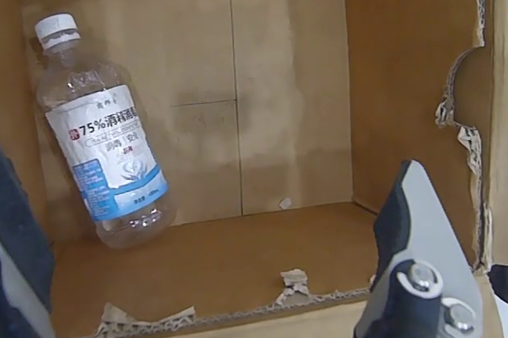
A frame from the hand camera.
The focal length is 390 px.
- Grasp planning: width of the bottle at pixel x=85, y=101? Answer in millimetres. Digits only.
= 62
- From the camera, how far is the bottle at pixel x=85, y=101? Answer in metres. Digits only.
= 0.273
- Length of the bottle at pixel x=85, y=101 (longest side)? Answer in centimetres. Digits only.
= 18.0
